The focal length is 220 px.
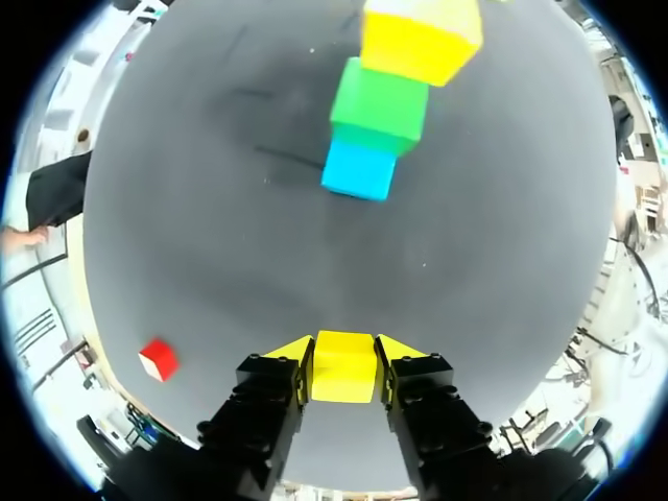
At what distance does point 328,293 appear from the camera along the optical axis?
0.142 metres

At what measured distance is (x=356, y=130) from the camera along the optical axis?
0.068 metres

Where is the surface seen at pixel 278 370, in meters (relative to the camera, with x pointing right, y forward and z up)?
(-0.024, 0.070, -0.042)

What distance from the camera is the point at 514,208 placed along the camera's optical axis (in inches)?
4.88

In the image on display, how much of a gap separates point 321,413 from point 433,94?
11.01 inches

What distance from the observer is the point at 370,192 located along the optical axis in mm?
97

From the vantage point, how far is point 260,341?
0.152 meters

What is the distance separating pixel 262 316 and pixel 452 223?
0.477ft

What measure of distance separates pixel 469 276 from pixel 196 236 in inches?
7.77

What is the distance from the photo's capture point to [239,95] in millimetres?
109

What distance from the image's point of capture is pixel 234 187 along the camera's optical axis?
0.126m

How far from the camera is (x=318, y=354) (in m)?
0.094

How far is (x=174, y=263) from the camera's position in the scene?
0.139 meters

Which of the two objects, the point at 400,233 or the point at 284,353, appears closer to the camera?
the point at 284,353

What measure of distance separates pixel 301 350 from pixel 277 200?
88 mm

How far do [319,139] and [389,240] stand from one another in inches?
2.96

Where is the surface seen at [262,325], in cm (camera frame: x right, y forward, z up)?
(-6.0, 14.9, -5.2)

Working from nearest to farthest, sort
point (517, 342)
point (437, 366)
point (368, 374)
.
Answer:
1. point (437, 366)
2. point (368, 374)
3. point (517, 342)

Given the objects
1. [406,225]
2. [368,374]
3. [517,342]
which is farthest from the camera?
[517,342]

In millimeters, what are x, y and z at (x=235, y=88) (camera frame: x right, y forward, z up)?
(-77, 108, 118)

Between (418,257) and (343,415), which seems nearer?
(418,257)

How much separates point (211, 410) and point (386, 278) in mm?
264

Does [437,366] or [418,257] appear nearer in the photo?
[437,366]
